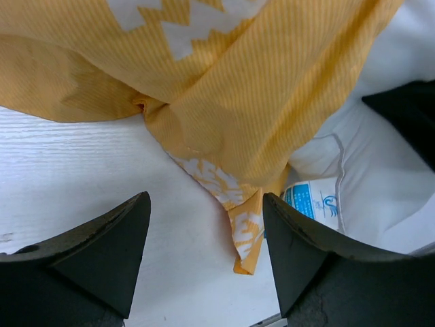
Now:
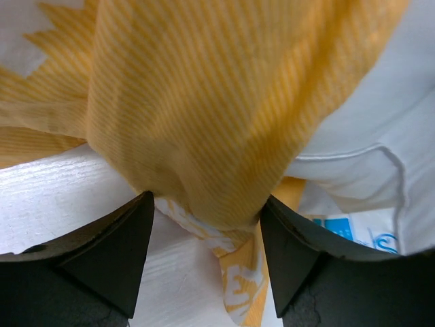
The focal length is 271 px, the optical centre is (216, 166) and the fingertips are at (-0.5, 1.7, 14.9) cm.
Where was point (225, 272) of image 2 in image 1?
[234, 220]
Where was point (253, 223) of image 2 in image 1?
[264, 180]
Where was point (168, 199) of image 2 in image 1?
[201, 159]
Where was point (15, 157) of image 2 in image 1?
[84, 113]
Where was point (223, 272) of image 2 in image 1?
[231, 220]
